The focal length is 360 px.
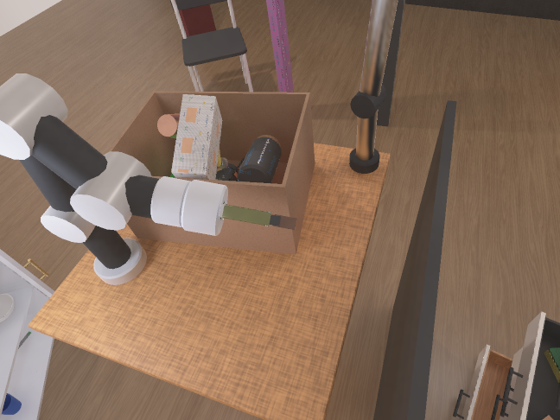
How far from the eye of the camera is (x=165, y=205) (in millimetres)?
533

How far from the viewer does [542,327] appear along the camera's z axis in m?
1.05

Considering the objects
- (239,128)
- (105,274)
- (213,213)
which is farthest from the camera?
(239,128)

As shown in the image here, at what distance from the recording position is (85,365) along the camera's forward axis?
1651mm

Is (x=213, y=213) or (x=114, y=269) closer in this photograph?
(x=213, y=213)

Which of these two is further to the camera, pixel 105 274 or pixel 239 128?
pixel 239 128

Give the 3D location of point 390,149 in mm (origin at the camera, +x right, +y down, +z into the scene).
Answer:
(714, -398, 2320)

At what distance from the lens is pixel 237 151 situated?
1007 mm

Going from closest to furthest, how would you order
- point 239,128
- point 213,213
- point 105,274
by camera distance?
point 213,213 → point 105,274 → point 239,128

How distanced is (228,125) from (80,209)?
0.48 meters

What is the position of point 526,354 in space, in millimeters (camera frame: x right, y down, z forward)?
(740, 433, 1063)

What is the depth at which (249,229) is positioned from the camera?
76.7cm

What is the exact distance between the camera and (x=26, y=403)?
1.57 m

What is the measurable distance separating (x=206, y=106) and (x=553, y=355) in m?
1.21

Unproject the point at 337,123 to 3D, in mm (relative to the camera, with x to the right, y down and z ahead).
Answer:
(409, -623, 2560)

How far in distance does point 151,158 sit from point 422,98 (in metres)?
2.30

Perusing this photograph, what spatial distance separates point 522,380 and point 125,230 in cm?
117.2

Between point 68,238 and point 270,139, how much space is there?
0.47 metres

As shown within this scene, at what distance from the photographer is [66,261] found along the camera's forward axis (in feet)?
6.75

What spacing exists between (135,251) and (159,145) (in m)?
0.29

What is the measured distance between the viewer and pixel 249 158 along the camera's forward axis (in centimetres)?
80.2

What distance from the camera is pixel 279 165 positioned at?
999 millimetres
